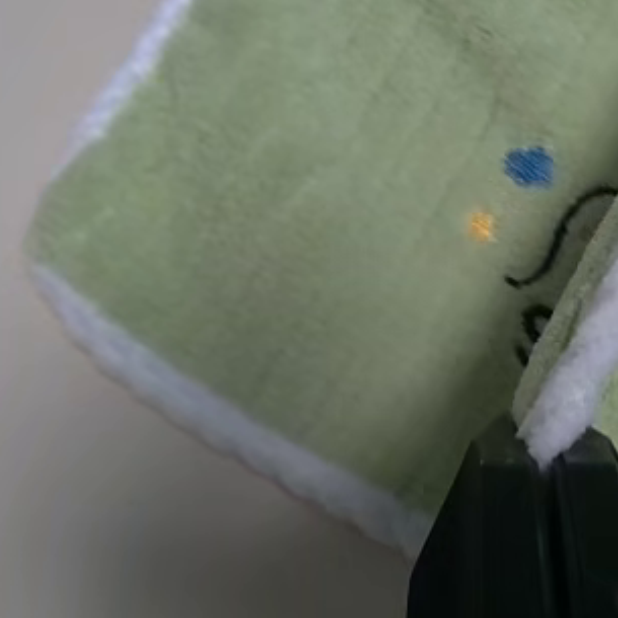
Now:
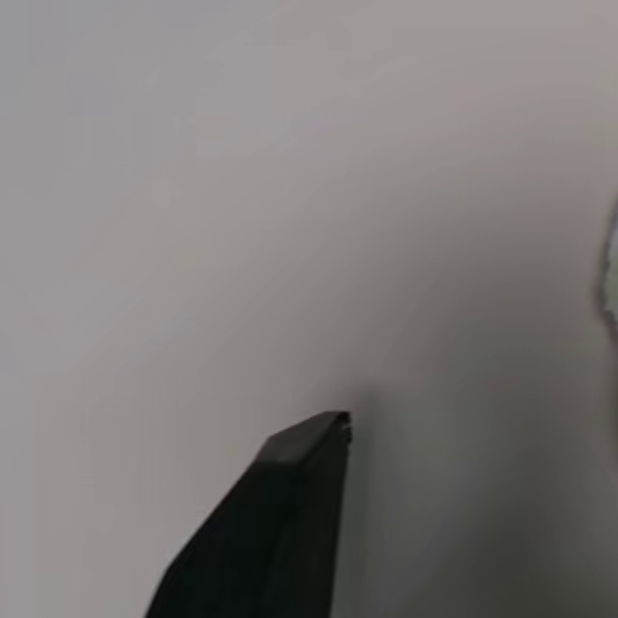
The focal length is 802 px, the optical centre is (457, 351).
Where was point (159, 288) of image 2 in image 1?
out of view
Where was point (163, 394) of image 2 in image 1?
out of view
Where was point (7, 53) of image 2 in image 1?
out of view
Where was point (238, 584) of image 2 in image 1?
on the gripper
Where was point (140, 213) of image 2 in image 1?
out of view
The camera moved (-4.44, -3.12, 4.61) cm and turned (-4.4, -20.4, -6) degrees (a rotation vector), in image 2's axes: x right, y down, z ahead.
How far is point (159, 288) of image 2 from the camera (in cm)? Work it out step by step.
Same point in image 1: out of view, so can't triangulate
Depth ~ 16.7 cm
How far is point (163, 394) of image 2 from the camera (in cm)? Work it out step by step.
Same point in image 1: out of view, so can't triangulate
Depth ~ 16.2 cm
